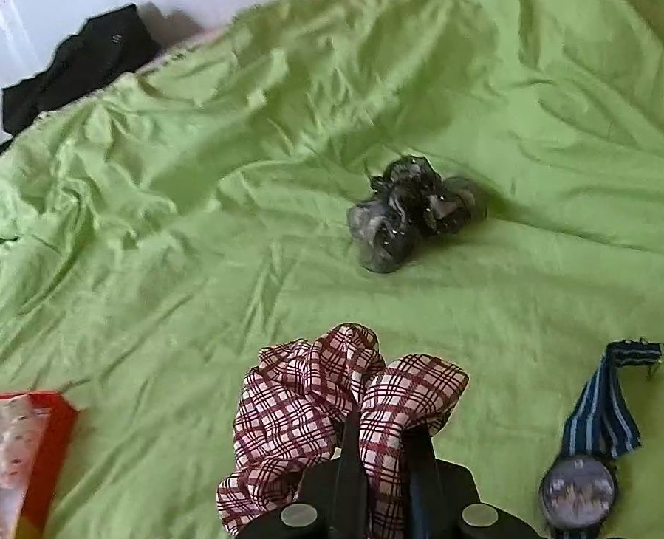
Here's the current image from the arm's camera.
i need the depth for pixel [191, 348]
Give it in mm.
348 mm
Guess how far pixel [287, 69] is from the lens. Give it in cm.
42.7 cm
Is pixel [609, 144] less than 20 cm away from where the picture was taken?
no
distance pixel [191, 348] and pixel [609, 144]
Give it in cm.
36.3 cm
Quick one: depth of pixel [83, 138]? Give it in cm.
52.9 cm
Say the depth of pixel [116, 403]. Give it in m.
0.330 m
